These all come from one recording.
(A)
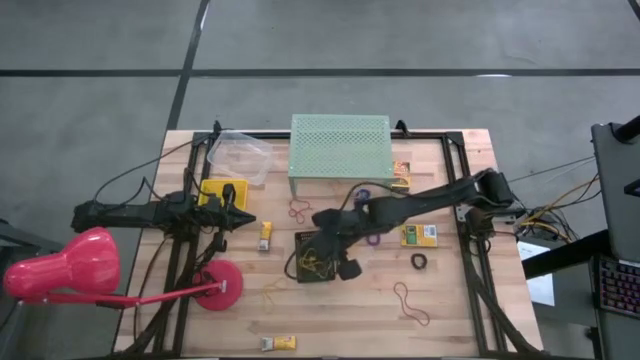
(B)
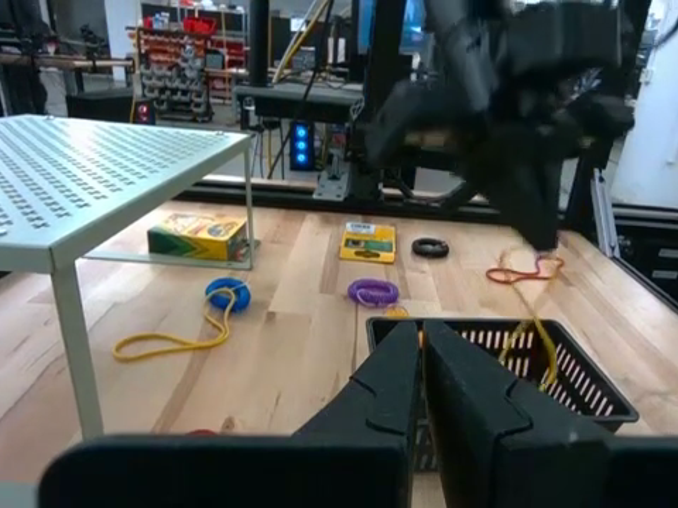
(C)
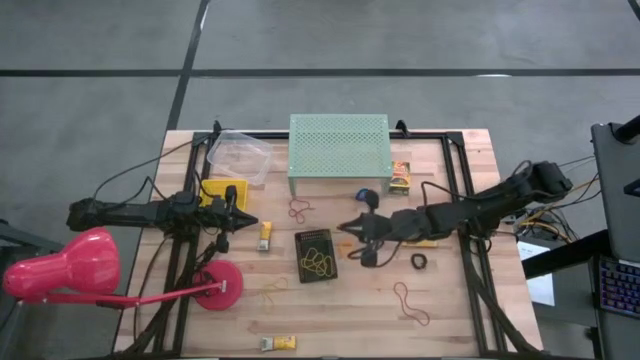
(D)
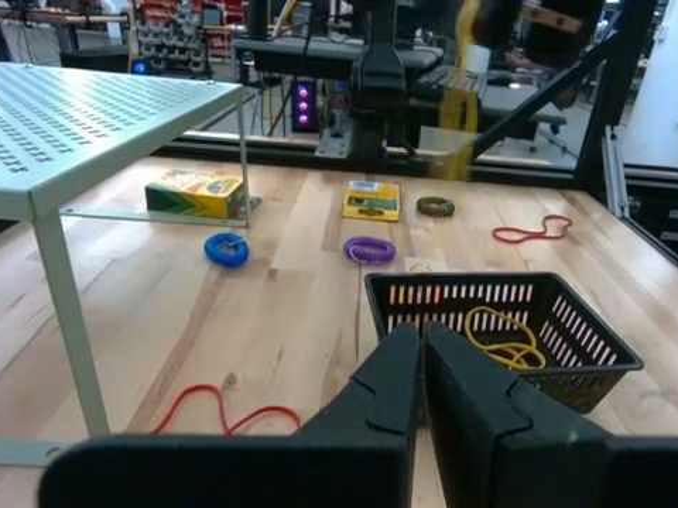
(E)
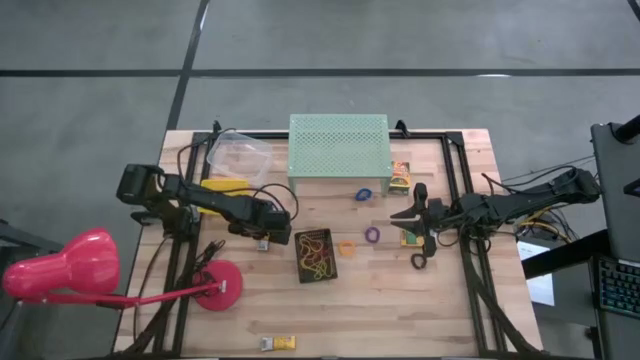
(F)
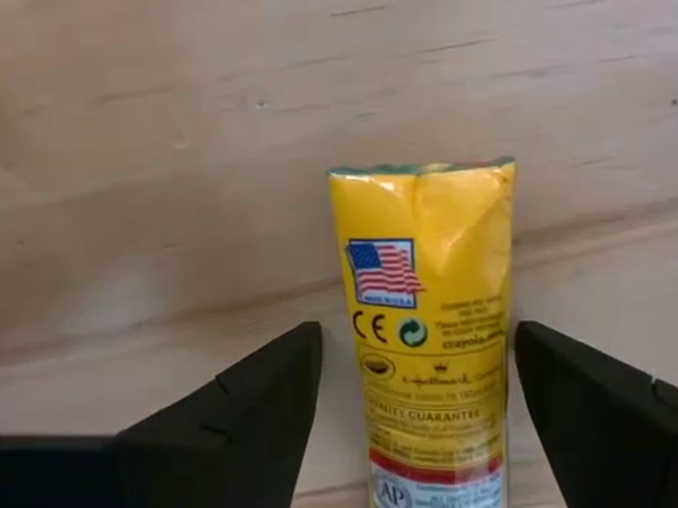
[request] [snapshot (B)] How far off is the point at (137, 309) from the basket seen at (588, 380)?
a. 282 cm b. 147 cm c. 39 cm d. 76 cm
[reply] c
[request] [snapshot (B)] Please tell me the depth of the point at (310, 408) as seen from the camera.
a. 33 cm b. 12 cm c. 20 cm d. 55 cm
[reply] a
